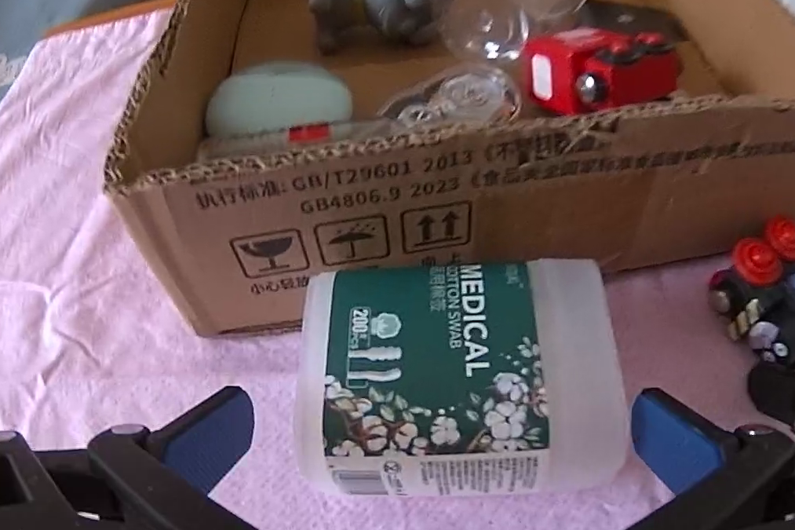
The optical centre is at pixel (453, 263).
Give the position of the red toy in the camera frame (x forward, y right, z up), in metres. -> (0.207, 0.058, 0.067)
